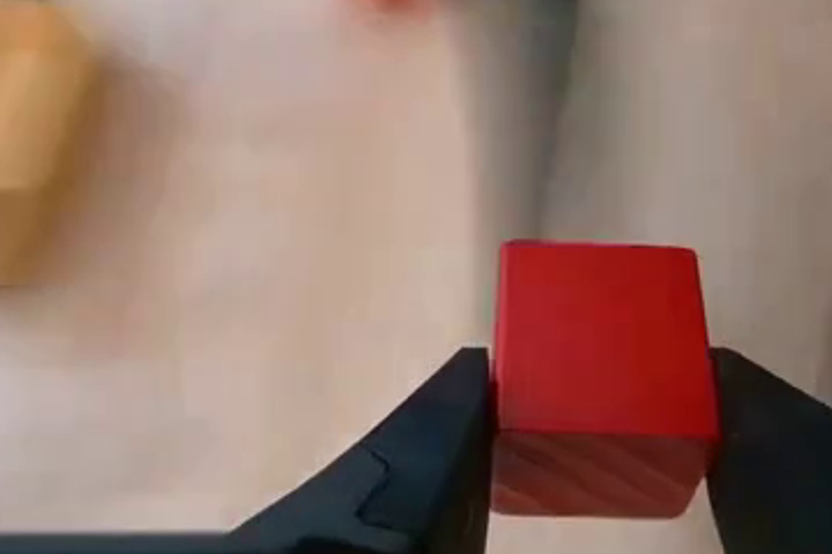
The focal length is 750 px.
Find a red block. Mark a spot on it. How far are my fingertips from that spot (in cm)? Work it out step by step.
Where the fingertips would meet: pixel (594, 396), depth ≈ 11.0 cm
Red block: pixel (603, 372), depth ≈ 9.5 cm
Ahead = object depth - fingertip depth = 9.5 - 11.0 = -1.5 cm
Right of the fingertips ≈ 0.0 cm
Down from the fingertips ≈ -0.6 cm
Total distance = sqrt(ahead^2 + right^2 + down^2) = sqrt((-1.5)^2 + 0.0^2 + (-0.6)^2) = 1.6 cm
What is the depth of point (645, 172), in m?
0.260
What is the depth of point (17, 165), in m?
0.298
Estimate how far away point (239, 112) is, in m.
0.340
